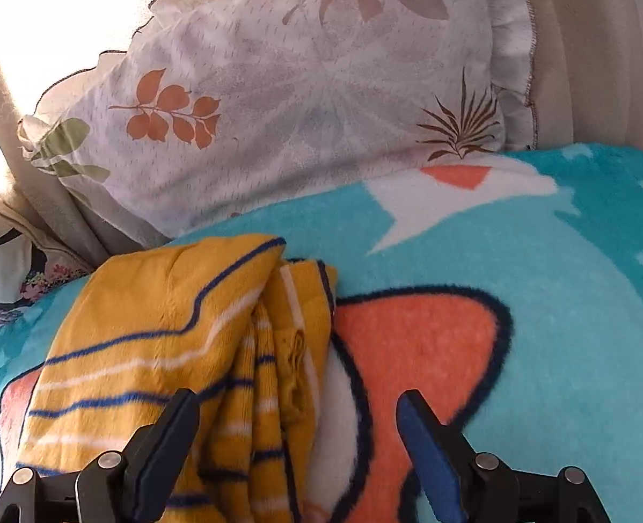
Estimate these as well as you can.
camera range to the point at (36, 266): 33.1 cm
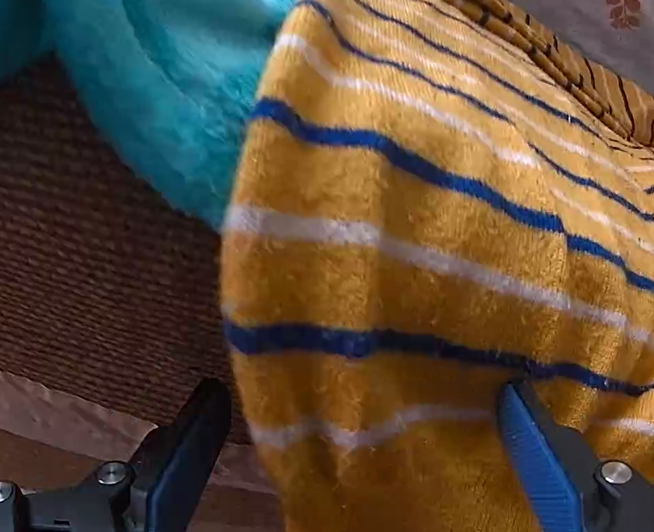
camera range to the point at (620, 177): 15.5 cm
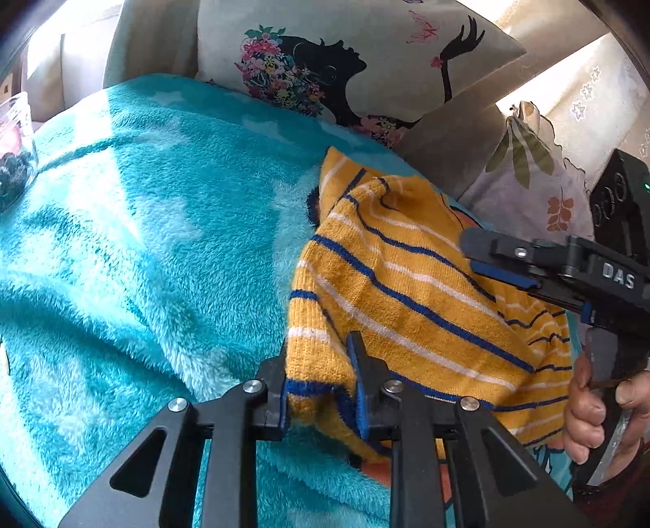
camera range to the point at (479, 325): 13.4 cm
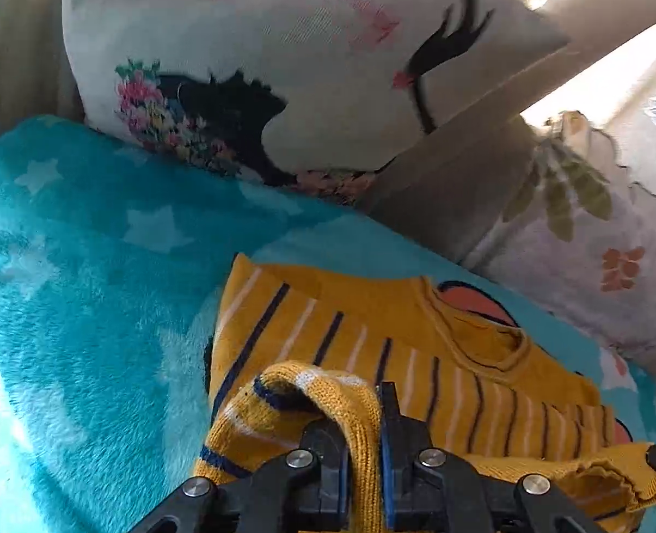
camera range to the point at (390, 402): 10.1 cm
